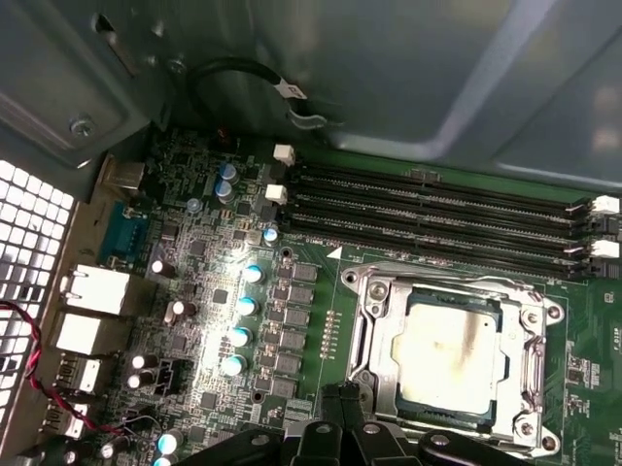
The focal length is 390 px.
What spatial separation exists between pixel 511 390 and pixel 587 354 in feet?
0.137

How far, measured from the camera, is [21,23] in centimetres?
9.3

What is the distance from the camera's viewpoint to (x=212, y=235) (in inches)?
7.39

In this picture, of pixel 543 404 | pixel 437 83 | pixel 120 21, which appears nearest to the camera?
pixel 120 21

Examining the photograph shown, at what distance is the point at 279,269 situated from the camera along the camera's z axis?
182 mm

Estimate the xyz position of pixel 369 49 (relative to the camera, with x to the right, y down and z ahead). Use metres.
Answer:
(0.021, -0.065, 0.131)

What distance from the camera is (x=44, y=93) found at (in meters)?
0.111

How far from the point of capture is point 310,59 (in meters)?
0.142

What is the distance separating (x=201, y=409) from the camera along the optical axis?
17.0 cm

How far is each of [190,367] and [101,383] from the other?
3.7 cm

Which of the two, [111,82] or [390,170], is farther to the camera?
[390,170]

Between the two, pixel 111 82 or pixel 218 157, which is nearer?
pixel 111 82

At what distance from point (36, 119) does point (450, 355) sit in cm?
17.6

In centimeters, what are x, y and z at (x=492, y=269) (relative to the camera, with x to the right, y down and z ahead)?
(8.6, 1.4, 18.0)

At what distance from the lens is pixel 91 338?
151 millimetres

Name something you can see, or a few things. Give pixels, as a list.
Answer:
- large square window (447,357)

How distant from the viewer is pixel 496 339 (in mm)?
168
